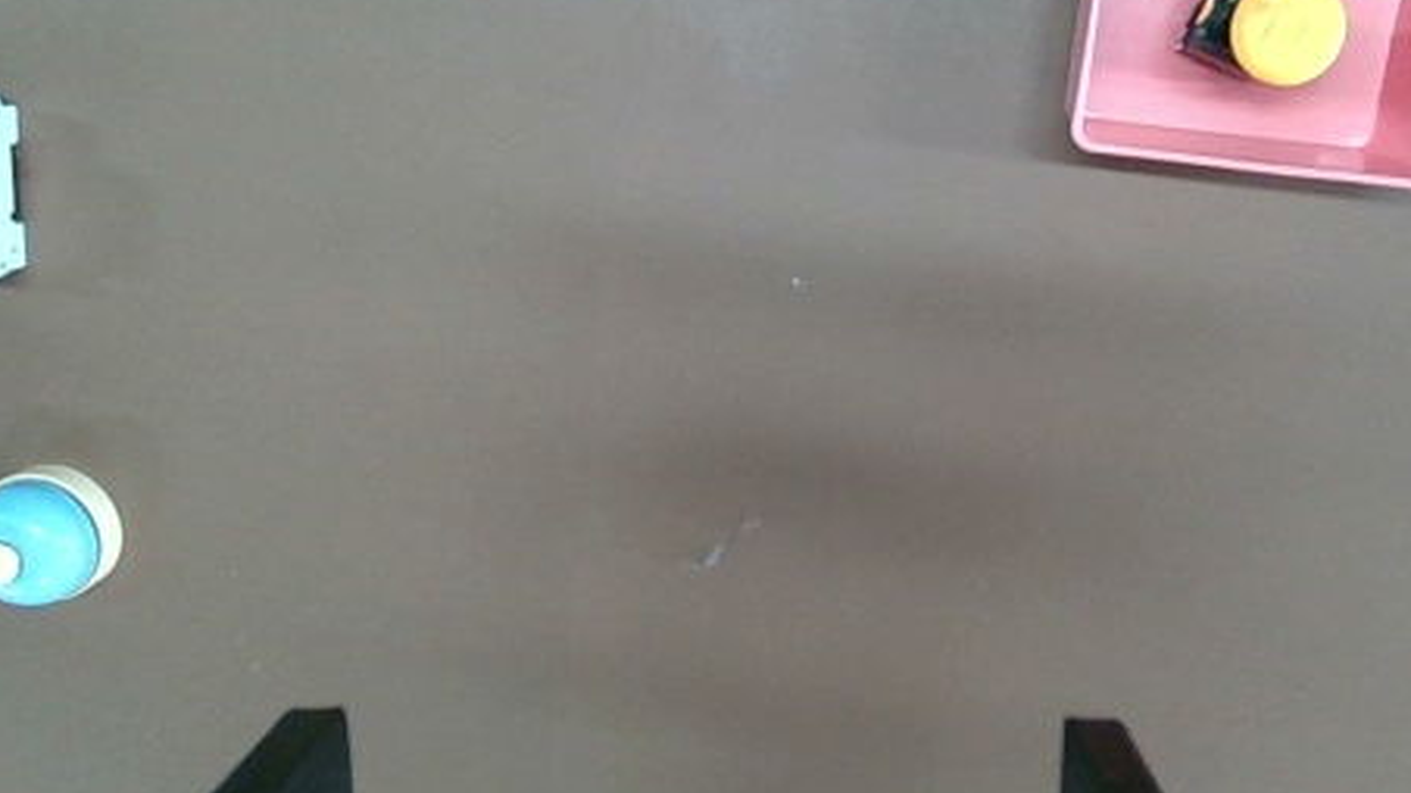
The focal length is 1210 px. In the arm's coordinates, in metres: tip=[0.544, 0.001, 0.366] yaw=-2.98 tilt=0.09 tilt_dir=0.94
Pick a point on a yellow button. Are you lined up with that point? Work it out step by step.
Yellow button: at (1284, 35)
Where the gripper would land: (818, 293)
Gap right in the image ≈ 0.165 m
Gap up in the image ≈ 0.105 m
Image right, in the arm's axes = (cos(yaw), sin(yaw)) = (cos(-2.98), sin(-2.98)) = (-0.987, -0.161)
Image up, in the arm's axes = (-sin(yaw), cos(yaw)) = (0.161, -0.987)
Move = gap right × image right + gap up × image up = 0.165 × (-0.987, -0.161) + 0.105 × (0.161, -0.987) = (-0.146, -0.130) m
New position = tip + move = (0.544, 0.001) + (-0.146, -0.130) = (0.398, -0.129) m
Length of the move = √((-0.146)² + (-0.130)²) = 0.195 m
Lined up (within 0.02 m)? 0.195 ≥ 0.02, so no
